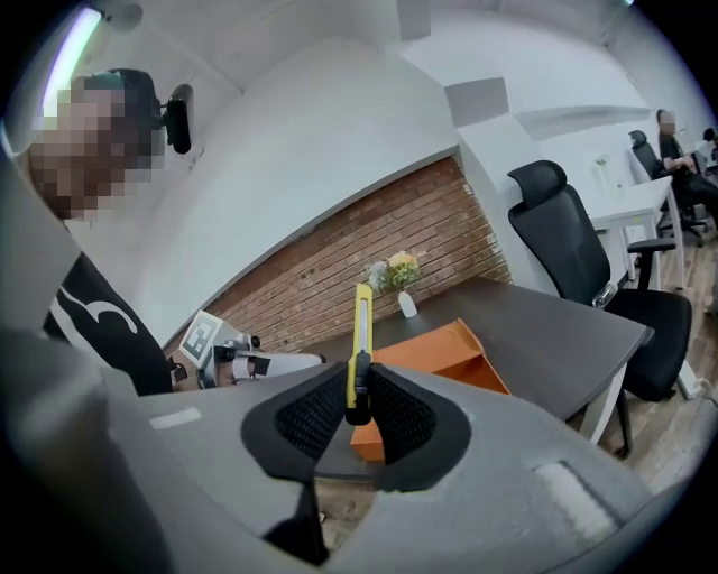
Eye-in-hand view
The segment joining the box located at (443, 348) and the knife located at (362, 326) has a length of 11.1 inches.
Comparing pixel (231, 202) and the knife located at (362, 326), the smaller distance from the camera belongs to the knife located at (362, 326).
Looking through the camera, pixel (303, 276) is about 40.7 inches away.
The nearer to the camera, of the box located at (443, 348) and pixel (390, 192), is the box located at (443, 348).
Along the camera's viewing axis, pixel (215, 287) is 42.9 inches out.
